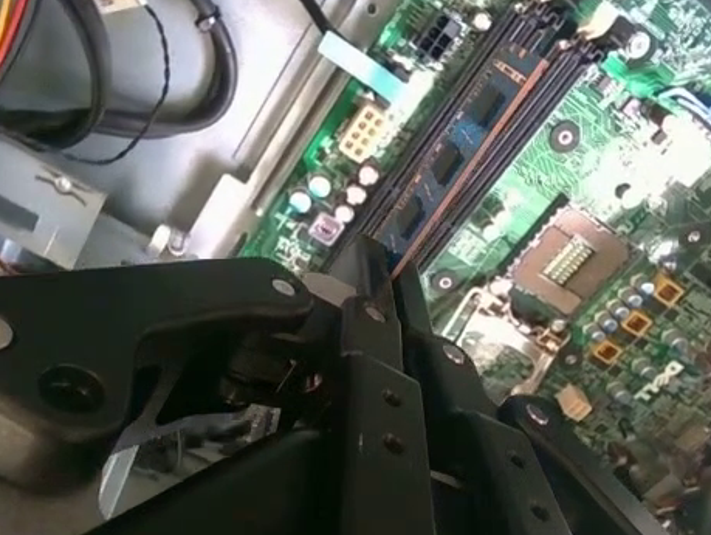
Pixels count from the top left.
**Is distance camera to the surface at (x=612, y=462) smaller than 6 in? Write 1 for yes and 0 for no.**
0

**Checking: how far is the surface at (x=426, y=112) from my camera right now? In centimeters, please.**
approx. 22.9 cm

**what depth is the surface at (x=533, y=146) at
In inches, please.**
approx. 9.4 in

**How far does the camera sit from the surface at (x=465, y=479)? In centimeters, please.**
approx. 8.8 cm

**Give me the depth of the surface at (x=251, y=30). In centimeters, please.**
approx. 22.9 cm

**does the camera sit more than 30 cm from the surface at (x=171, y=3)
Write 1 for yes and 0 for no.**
0

